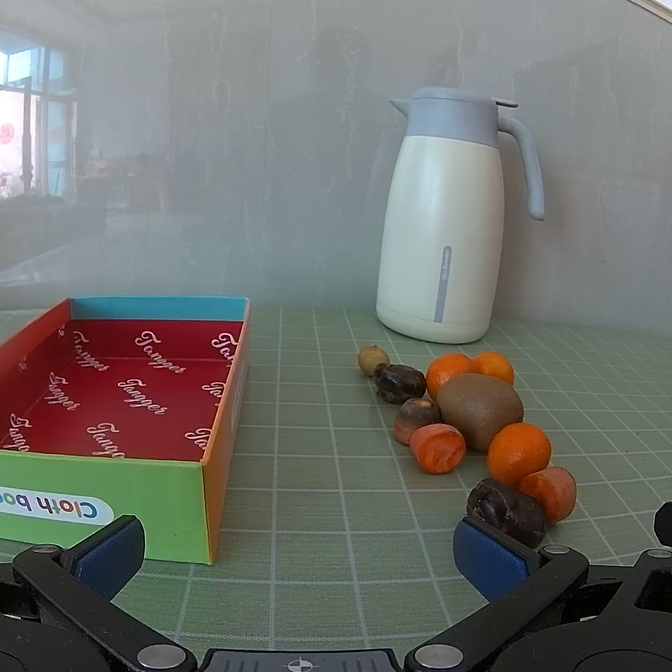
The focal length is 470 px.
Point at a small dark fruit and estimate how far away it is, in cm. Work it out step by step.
Location: (418, 413)
Edges: (393, 433), (434, 403)
Size in pixels = sqrt((434 - 393)^2 + (433 - 403)^2) = 51 px
Real size ≈ 3.2 cm
Depth = focal length * real size / size in pixels = 470 * 3.2 / 51 = 29.5 cm
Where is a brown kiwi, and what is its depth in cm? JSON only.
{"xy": [478, 404], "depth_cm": 28.1}
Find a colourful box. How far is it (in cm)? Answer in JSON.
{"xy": [105, 410], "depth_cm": 31.6}
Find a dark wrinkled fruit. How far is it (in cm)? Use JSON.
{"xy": [509, 510], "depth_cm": 19.8}
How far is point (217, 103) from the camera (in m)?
0.46
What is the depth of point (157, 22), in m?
0.41
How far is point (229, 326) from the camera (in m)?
0.39
